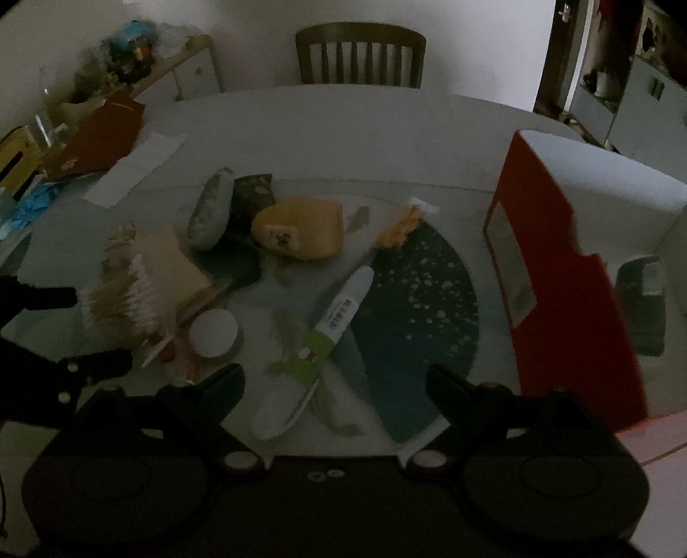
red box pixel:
(554,274)
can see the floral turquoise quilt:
no
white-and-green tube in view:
yes
